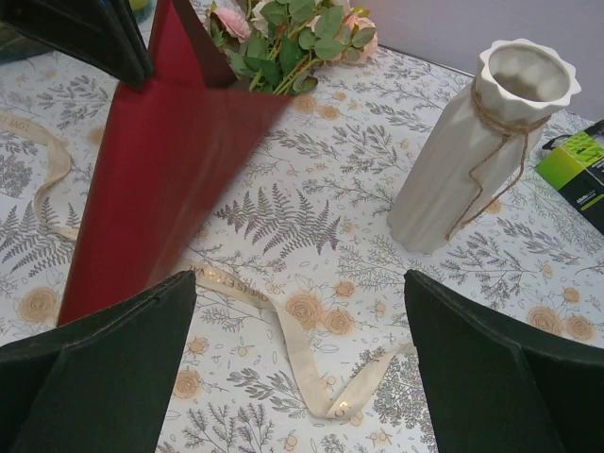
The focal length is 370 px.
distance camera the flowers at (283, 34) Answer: 54.4 centimeters
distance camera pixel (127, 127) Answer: 27.5 centimeters
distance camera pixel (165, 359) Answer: 11.7 centimeters
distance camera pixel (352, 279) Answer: 43.5 centimeters
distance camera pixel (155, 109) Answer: 27.7 centimeters
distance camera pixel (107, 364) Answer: 8.3 centimeters
